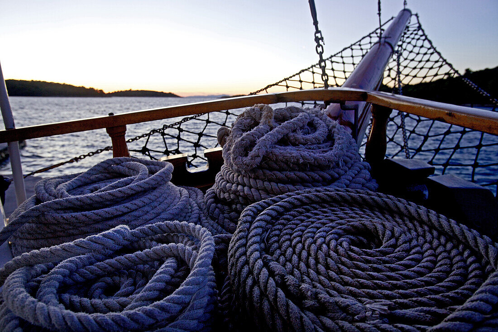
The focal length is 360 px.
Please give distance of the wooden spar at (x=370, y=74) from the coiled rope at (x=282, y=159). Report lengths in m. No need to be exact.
Just about 2.0 m.
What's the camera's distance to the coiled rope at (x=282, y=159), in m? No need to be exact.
Estimated at 1.3 m.
